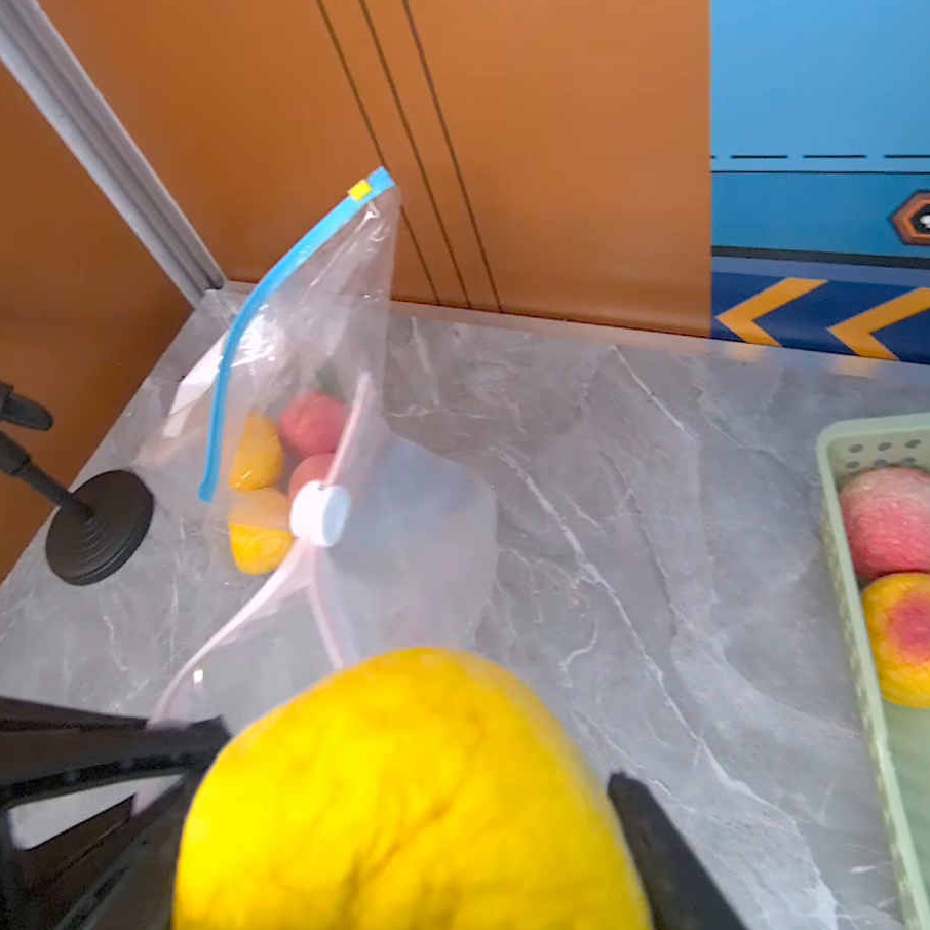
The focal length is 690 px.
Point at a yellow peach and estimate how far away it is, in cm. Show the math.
Pixel: (414, 868)
Edge pixels: (179, 852), (628, 852)
Apparent size = 628 - 179 = 449 px
Actual size ≈ 4.8 cm
Distance = focal length · actual size / apparent size = 690 · 4.8 / 449 = 7.4 cm
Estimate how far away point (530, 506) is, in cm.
55.0
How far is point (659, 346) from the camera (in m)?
0.594
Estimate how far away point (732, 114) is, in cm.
44.8
